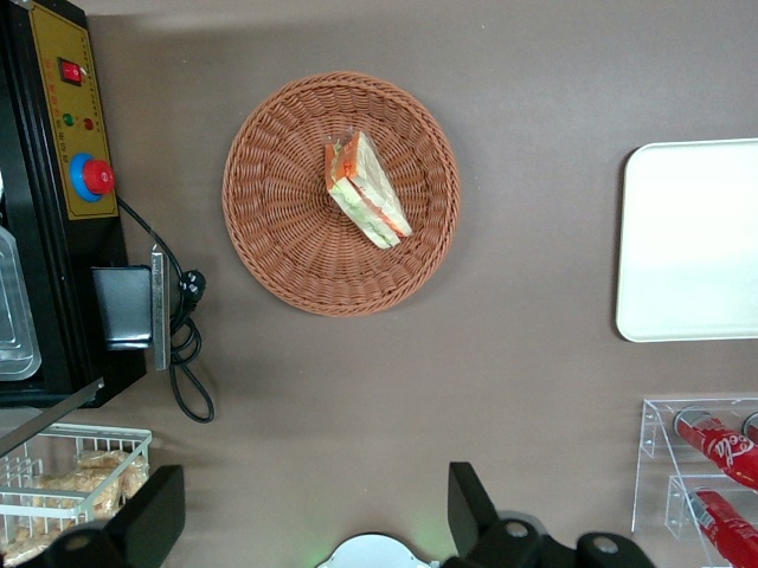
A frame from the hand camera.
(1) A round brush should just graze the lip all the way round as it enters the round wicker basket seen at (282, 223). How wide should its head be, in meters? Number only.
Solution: 0.273
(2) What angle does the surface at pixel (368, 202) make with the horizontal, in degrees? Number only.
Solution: 49
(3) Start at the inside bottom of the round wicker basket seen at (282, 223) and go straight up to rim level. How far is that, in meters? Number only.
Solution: 0.041
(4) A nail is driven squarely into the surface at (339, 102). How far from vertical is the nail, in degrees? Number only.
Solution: 53
